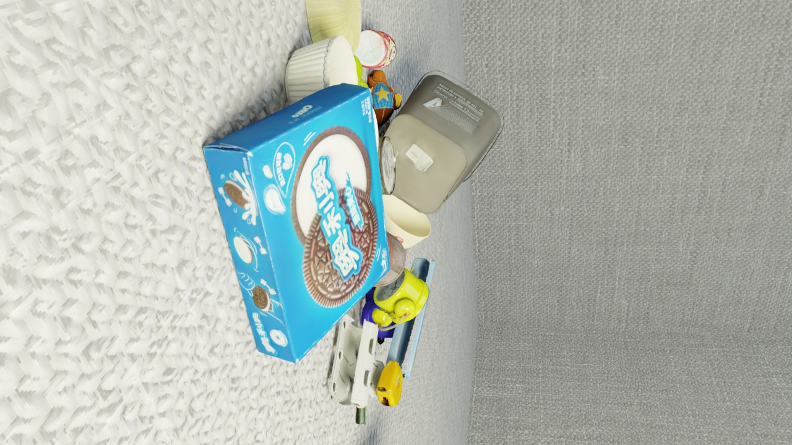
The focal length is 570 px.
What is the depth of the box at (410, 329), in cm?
97.2
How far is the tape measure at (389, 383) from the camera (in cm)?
89.1
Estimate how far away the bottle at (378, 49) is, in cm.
96.9
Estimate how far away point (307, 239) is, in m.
0.573
